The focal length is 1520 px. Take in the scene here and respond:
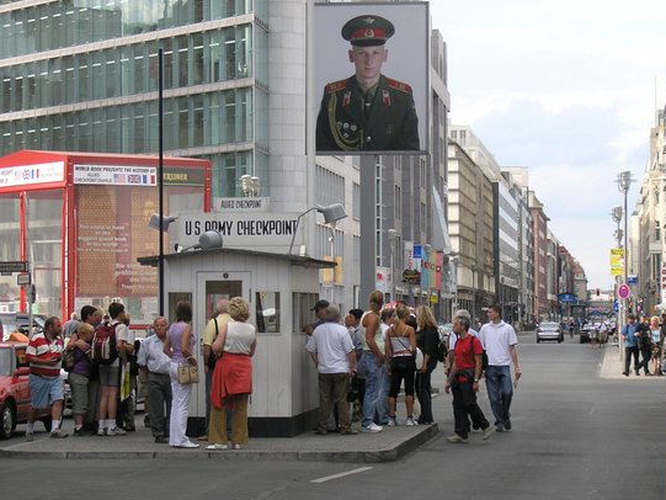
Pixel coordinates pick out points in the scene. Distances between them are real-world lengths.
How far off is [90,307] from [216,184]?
48.1m

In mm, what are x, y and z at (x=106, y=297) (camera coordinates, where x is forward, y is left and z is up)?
(37524, 5614, -1175)

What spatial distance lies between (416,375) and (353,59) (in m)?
6.10

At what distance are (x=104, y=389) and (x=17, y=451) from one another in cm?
264

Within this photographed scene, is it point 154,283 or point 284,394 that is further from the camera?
point 154,283

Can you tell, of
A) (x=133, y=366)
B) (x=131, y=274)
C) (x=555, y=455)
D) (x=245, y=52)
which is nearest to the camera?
(x=555, y=455)

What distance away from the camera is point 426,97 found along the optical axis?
26.4 metres

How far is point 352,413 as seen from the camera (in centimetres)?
2307

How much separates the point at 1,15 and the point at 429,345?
59.3m

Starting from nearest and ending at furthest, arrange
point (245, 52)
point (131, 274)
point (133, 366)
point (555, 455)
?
point (555, 455), point (133, 366), point (131, 274), point (245, 52)

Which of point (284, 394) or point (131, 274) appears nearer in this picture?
point (284, 394)

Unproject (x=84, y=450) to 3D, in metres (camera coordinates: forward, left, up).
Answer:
(17.66, 2.90, -2.34)

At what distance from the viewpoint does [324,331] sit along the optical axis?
64.4 ft

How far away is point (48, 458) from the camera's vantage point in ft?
57.3

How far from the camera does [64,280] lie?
36.8 meters

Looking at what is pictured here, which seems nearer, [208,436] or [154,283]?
[208,436]

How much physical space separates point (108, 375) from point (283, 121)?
4939 cm

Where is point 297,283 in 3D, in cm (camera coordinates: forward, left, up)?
(1984, 47, -44)

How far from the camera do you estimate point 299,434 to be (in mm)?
20036

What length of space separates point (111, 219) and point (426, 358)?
56.2ft

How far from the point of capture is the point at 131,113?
2819 inches

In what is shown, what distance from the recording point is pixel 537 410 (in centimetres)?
2788

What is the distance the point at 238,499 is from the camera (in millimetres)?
13185
